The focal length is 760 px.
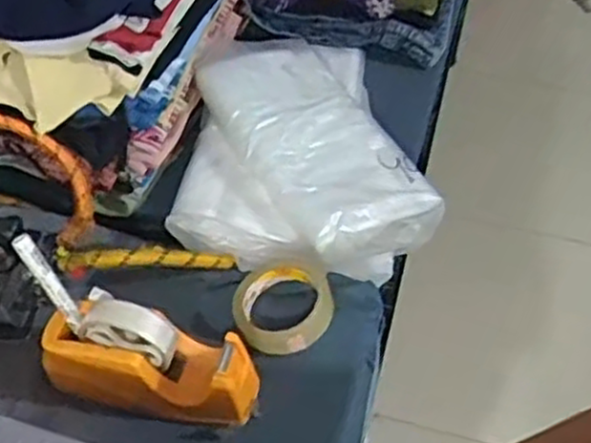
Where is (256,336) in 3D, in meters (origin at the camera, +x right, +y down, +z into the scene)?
(-0.038, 0.111, 0.739)

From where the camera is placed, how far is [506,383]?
192.4cm

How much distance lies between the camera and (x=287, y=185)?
0.872 m

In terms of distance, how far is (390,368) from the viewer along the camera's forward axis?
188.0 centimetres

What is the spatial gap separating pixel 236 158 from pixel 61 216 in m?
0.228

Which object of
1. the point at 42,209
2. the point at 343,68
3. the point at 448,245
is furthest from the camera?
the point at 448,245

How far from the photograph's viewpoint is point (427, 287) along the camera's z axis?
1866 millimetres

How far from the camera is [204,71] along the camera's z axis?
100.0 centimetres

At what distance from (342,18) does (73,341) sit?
0.672 m

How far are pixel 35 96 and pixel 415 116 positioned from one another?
583mm

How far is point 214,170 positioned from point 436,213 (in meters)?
0.269

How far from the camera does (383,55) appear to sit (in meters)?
1.127

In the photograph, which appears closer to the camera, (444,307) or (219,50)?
(219,50)

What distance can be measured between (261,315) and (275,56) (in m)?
0.404

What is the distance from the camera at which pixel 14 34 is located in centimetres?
79.0

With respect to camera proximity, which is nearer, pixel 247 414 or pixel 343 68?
pixel 247 414

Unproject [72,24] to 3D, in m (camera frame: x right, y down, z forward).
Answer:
(-0.230, -0.203, 0.788)

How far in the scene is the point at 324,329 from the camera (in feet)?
2.462

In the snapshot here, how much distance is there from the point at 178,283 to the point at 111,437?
173mm

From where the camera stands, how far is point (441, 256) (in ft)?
5.994

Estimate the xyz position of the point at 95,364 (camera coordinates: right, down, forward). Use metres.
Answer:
(-0.179, 0.128, 0.684)

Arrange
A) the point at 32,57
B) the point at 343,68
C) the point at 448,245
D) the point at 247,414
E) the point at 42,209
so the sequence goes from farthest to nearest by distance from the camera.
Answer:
the point at 448,245 → the point at 343,68 → the point at 42,209 → the point at 32,57 → the point at 247,414
